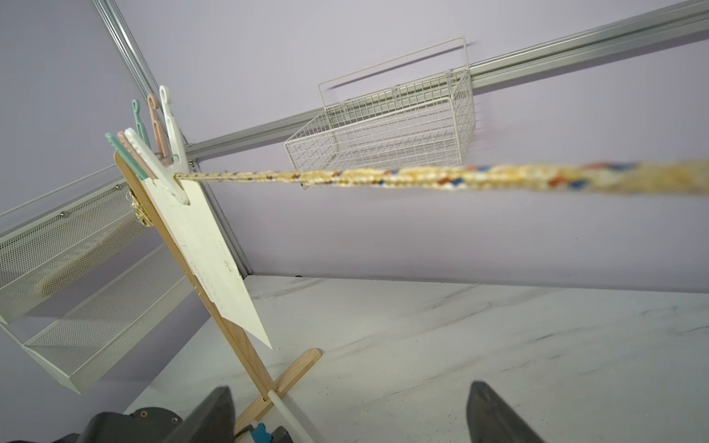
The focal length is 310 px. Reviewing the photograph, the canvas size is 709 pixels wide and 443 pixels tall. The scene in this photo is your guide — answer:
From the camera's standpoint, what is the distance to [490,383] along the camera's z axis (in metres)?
0.48

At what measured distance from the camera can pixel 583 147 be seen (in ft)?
1.58

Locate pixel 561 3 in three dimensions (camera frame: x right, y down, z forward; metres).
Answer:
(0.270, -0.264, 0.411)

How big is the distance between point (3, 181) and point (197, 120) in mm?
378

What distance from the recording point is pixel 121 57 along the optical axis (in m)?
0.73

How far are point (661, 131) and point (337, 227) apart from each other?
0.59 metres

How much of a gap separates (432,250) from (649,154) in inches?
14.82

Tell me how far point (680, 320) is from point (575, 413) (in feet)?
0.74

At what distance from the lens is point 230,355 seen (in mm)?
703

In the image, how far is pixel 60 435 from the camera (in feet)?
1.96

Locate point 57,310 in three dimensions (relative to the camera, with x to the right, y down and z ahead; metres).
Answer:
(-0.591, 0.164, 0.591)

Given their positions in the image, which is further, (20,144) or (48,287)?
(20,144)

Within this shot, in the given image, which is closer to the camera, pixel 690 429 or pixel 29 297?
pixel 690 429

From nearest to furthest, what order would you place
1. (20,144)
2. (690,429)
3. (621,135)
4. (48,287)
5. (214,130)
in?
(690,429) < (621,135) < (48,287) < (20,144) < (214,130)

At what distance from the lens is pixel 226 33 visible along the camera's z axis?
0.62 meters

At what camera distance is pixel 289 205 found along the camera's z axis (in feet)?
2.61

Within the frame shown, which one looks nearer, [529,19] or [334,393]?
[529,19]

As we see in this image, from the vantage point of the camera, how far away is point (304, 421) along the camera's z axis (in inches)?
20.25

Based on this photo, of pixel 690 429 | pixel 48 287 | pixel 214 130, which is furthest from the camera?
pixel 214 130

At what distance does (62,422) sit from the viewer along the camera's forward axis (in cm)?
60.0

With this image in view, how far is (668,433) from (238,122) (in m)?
0.87

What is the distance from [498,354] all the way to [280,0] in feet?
2.24

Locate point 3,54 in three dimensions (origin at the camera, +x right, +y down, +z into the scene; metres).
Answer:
(-0.656, -0.291, 0.559)
